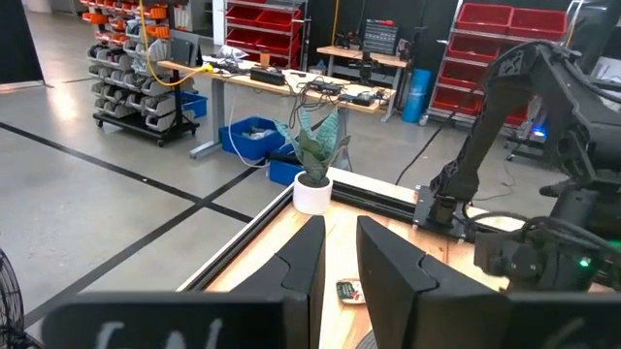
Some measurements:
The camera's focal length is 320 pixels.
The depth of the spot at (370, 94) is 2.21 m.
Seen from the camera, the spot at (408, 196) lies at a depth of 0.89 m.
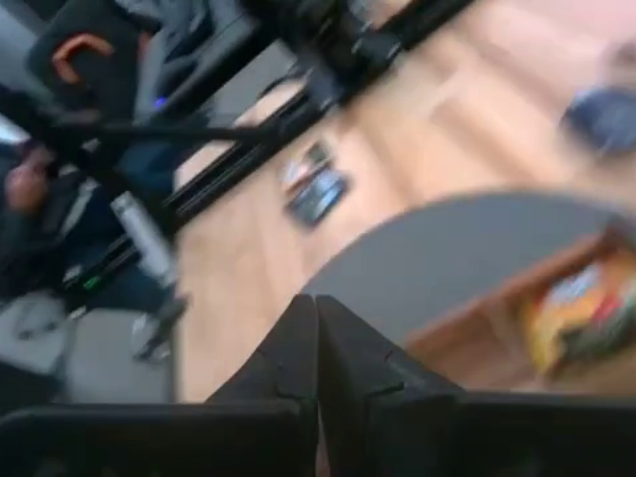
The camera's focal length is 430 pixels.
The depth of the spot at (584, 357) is 0.22 m.
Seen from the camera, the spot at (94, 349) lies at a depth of 2.21 m.
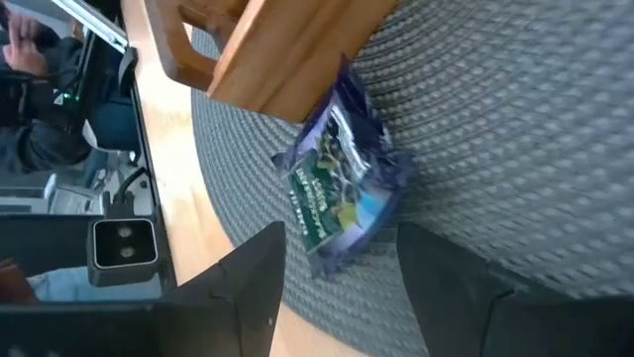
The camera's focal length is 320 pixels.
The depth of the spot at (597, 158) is 0.08 m.
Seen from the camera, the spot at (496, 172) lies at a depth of 0.09 m.
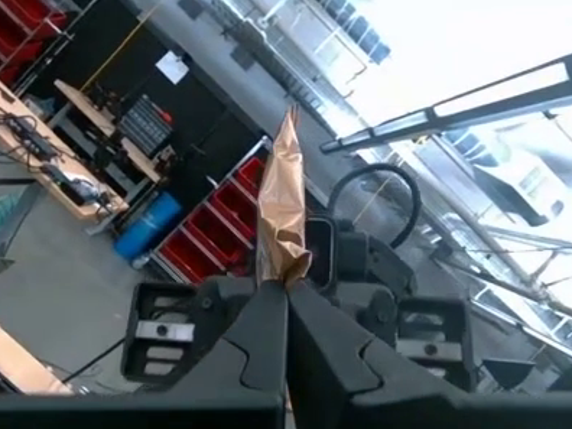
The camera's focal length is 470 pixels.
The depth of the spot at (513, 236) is 4.55 m.
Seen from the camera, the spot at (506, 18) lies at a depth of 3.07 m.
